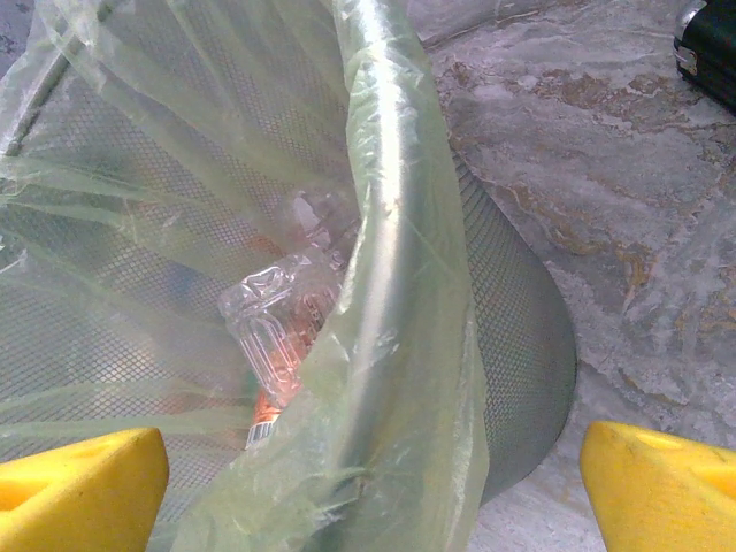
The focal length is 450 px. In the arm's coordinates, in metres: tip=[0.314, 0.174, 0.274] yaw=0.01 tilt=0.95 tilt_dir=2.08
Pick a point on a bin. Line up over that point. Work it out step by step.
Bin: at (162, 121)
Spot straight below the gripper: (374, 446)
Offset right in the image ≈ -0.137 m
Offset up in the image ≈ 0.158 m
Image right, in the arm's axes = (cos(yaw), sin(yaw)) = (cos(0.01), sin(0.01)) = (1.000, 0.010)
Image up, in the arm's axes = (-sin(yaw), cos(yaw)) = (-0.010, 1.000)
Move = offset right · image right + offset up · image up = -0.137 · (1.000, 0.010) + 0.158 · (-0.010, 1.000) = (-0.139, 0.157) m
Goal = tip + move = (0.314, 0.174) + (-0.139, 0.157) = (0.175, 0.331) m
Distance to move = √((-0.139)² + 0.157²) = 0.210 m
Lined up already (within 0.02 m)? 0.210 ≥ 0.02, so no
